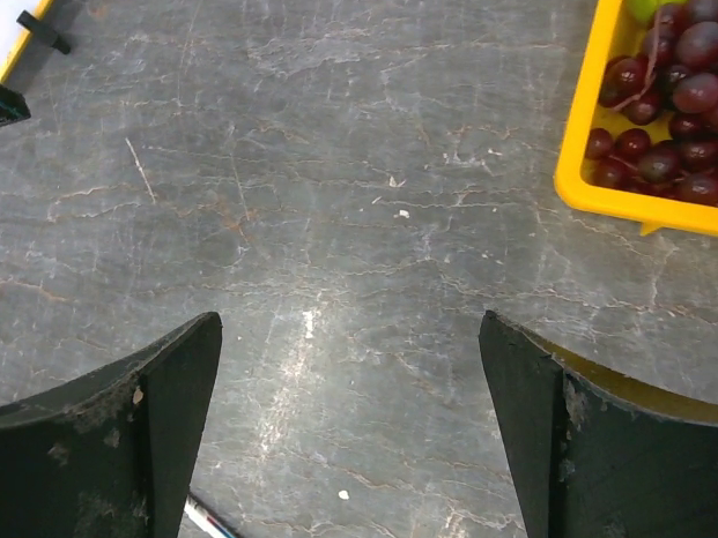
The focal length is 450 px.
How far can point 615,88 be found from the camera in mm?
266

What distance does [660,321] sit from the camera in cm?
28.4

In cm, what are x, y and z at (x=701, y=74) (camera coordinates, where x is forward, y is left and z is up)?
(23.5, -17.9, 10.2)

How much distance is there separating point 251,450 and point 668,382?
286 millimetres

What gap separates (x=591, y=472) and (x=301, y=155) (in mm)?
310

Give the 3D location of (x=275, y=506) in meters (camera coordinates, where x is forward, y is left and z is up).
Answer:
(0.325, 0.060, -0.172)

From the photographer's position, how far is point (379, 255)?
0.329 m

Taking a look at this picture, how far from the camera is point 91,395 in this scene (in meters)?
0.082

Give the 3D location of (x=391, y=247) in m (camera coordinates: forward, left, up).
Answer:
(0.328, -0.023, 0.015)

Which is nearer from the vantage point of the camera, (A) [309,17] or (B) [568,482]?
(B) [568,482]

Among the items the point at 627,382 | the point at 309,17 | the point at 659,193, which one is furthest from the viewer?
the point at 309,17

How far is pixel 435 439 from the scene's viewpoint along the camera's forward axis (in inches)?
12.04

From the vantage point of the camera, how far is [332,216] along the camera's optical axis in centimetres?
34.1

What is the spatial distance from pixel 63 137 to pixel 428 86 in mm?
332

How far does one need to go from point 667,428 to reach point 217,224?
34.2 centimetres

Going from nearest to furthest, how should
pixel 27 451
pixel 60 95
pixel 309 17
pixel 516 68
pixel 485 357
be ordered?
pixel 27 451 < pixel 485 357 < pixel 516 68 < pixel 309 17 < pixel 60 95

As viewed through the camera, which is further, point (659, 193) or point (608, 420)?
point (659, 193)

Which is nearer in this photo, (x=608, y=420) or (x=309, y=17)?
(x=608, y=420)

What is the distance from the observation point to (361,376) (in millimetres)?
322

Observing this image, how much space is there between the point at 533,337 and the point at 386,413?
21.2 cm

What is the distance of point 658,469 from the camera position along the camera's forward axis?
0.066 meters

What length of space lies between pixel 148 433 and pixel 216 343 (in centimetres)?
5.2

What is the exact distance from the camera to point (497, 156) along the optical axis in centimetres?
31.9
